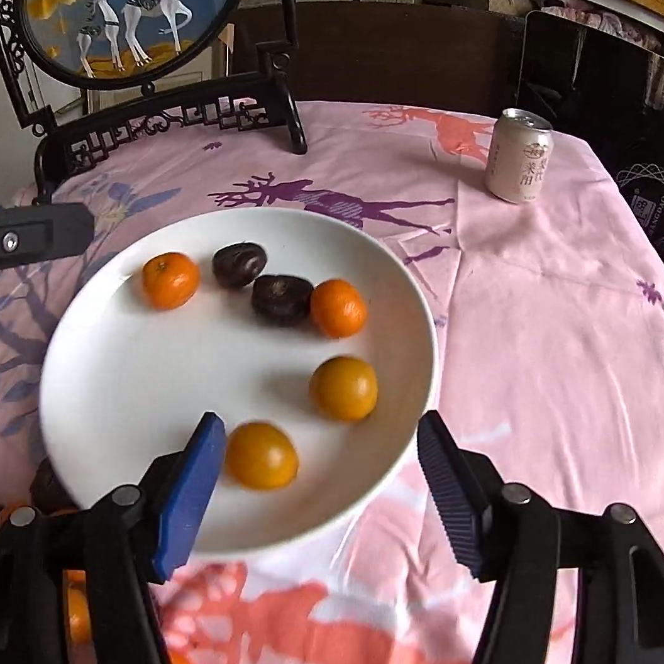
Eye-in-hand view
To widen the gap between the small orange near (344, 382) and the orange fruit near (170, 277), which way in the picture should the small orange near (344, 382) be slid, right or left?
right

If you covered the half of the photo that doesn't show the orange fruit near (170, 277), which half would stay visible, left or right?
left

